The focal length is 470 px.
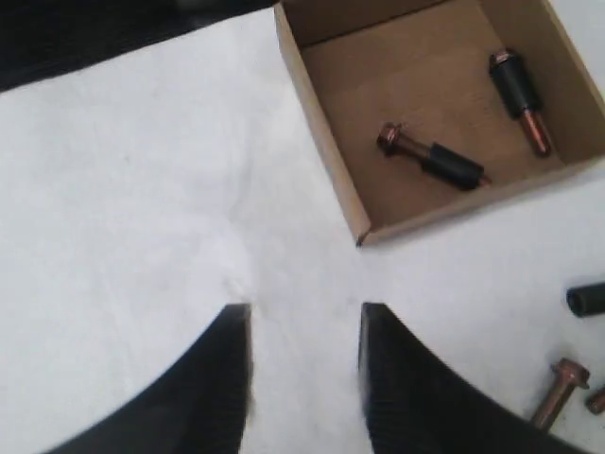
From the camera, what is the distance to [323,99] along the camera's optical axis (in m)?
0.333

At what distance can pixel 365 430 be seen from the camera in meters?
0.275

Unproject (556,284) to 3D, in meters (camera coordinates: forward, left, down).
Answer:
(0.294, -0.158, 0.048)

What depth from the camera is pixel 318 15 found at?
0.315m

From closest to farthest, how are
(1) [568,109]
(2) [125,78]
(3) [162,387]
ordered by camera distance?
(3) [162,387]
(1) [568,109]
(2) [125,78]

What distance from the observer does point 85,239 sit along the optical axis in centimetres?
31.2

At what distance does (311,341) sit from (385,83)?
0.604ft

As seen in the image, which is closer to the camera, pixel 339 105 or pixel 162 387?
pixel 162 387

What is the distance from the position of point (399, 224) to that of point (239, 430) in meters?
0.182

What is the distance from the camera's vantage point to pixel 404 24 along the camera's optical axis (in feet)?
1.123

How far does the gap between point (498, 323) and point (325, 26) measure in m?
0.227

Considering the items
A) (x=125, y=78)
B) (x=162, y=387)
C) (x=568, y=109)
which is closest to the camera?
(x=162, y=387)

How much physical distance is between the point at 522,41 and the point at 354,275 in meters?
0.190

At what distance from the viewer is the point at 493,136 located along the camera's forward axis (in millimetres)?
318

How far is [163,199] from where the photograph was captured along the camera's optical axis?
1.044 feet

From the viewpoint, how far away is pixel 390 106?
0.327 metres

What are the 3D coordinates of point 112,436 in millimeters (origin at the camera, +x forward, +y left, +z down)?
(64, 26, 31)

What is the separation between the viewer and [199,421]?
6.8cm

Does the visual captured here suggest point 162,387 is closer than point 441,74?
Yes

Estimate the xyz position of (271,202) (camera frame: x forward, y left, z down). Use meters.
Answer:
(0.315, 0.021, -0.003)

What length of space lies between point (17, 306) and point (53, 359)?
0.140 ft

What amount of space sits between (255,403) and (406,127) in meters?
0.203

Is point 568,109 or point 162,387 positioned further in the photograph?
point 568,109
